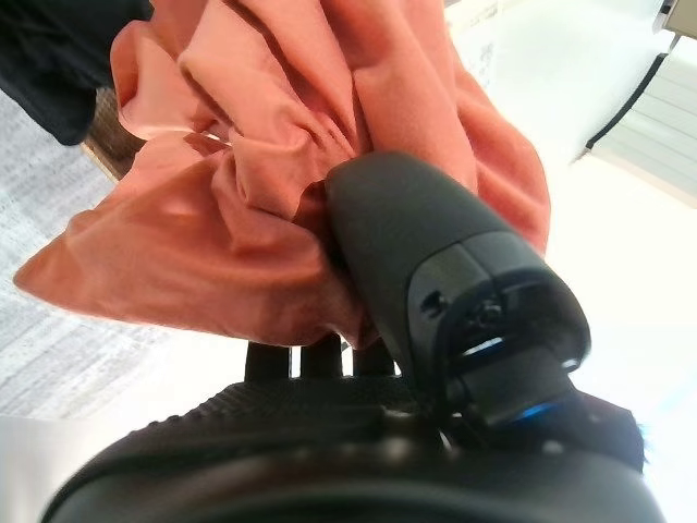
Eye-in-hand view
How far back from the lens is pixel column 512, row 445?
1.9 inches
